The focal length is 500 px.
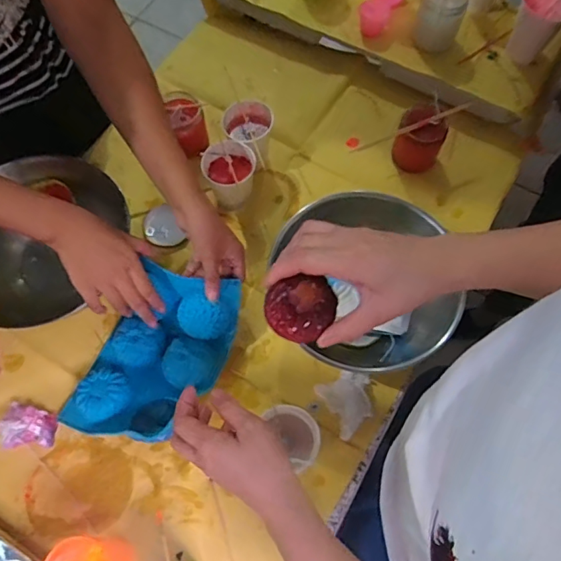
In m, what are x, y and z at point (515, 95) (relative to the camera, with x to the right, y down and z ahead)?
(0.355, -0.280, 0.759)

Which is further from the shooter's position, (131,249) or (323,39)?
(323,39)

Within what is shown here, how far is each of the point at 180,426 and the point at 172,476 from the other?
7.40 inches

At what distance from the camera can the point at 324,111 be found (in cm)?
81.1

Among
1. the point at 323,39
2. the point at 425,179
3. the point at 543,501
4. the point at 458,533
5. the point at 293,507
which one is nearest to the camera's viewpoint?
the point at 543,501

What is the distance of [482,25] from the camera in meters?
0.804

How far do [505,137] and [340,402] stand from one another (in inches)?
19.27

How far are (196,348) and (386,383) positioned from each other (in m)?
0.245

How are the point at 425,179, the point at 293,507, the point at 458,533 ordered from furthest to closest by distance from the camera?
the point at 425,179, the point at 293,507, the point at 458,533

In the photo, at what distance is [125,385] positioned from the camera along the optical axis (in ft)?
2.051

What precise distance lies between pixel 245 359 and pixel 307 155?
1.099ft

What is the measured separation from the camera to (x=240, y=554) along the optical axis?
0.578 metres

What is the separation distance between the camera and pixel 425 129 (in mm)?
707

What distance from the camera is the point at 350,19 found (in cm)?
83.9

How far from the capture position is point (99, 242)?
55.8 centimetres

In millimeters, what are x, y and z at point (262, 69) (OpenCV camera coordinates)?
(-30, -358, 852)

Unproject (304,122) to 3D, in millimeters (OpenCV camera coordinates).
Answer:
(38, -253, 804)

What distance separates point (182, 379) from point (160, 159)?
0.270 metres

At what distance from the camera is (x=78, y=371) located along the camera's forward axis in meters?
0.662

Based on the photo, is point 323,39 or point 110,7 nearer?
point 110,7

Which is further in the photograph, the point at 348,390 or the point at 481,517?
the point at 348,390

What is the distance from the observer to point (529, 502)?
23.7cm

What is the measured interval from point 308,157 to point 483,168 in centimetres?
27.1
